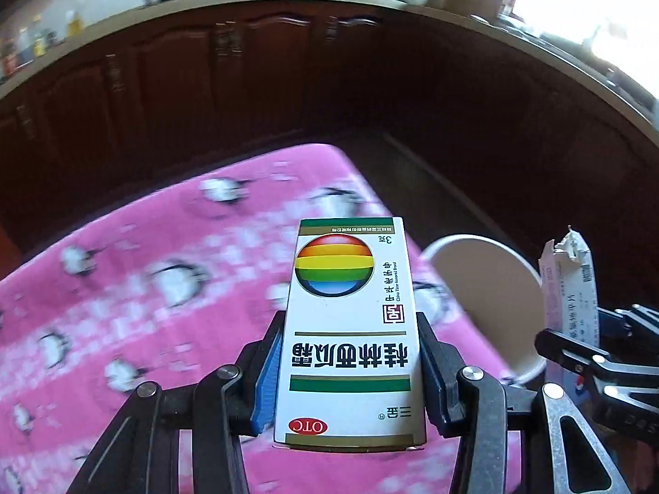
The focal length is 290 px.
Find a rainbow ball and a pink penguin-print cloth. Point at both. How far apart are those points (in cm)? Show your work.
Rainbow ball: at (334, 265), depth ≈ 11.9 cm
Pink penguin-print cloth: at (159, 290), depth ≈ 23.9 cm
Difference in the image plane ≈ 18.7 cm
Depth difference = 23.9 − 11.9 = 12.0 cm
Straight-line distance = √(difference in the image plane² + depth difference²) = √(18.7² + 12.0²) = 22.2 cm
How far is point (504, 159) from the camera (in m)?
0.959
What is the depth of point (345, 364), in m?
0.091
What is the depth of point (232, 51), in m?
0.784
